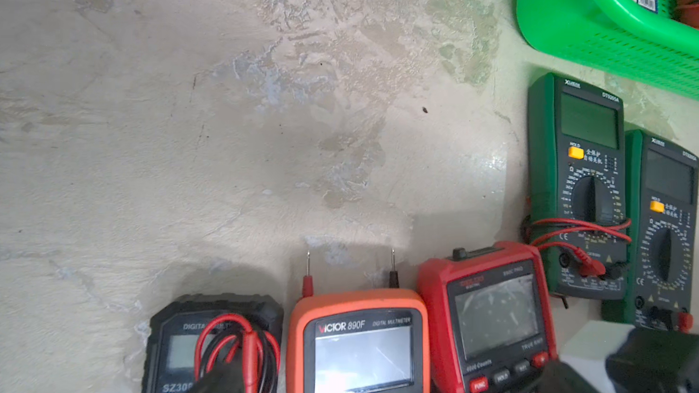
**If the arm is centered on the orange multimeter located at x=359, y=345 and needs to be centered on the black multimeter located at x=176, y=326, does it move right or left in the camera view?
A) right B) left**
B) left

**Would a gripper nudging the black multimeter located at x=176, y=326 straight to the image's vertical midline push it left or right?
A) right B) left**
A) right

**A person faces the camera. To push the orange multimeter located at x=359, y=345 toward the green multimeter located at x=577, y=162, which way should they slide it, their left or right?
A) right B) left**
B) left

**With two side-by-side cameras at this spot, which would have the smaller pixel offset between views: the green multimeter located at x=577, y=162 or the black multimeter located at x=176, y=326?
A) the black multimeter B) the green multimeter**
B) the green multimeter

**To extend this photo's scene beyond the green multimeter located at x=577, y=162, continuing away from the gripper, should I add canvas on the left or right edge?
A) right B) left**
A) right

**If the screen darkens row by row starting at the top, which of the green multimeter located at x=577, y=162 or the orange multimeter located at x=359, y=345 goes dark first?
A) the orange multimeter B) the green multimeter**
B) the green multimeter

